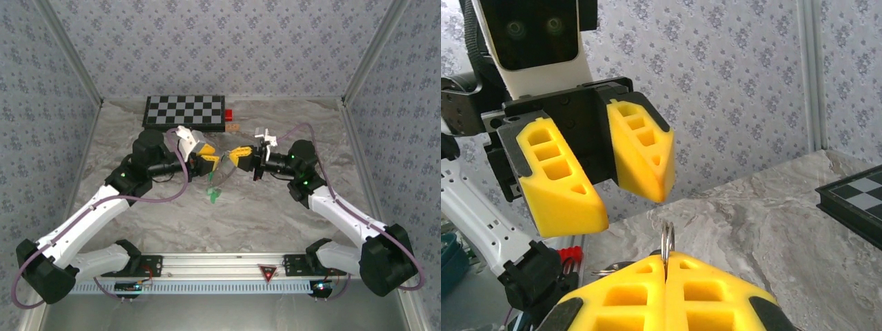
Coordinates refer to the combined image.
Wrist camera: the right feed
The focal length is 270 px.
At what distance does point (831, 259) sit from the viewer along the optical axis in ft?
1.436

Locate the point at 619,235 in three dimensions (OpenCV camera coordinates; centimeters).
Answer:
(-10.9, 17.5, 67.6)

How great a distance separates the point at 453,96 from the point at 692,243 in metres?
0.475

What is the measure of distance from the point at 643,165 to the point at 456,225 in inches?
16.12

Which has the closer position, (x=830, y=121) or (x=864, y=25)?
(x=864, y=25)

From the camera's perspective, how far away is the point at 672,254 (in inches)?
3.49

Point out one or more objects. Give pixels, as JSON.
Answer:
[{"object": "keyring", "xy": [666, 238]}]

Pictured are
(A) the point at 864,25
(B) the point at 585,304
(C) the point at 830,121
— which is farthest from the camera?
(C) the point at 830,121

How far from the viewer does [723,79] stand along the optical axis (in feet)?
2.370

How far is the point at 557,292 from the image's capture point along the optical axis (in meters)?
0.459

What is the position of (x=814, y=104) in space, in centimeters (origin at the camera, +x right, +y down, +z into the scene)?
(44.0, -17.6, 77.4)

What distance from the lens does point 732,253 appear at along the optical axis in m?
0.511

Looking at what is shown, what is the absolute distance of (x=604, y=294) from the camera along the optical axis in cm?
6.8

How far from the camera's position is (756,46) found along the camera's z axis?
709 mm

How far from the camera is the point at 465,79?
0.799 feet

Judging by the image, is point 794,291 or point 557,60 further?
point 794,291

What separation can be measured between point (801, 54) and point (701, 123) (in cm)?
33.2

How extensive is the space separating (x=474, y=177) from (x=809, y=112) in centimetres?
93.9
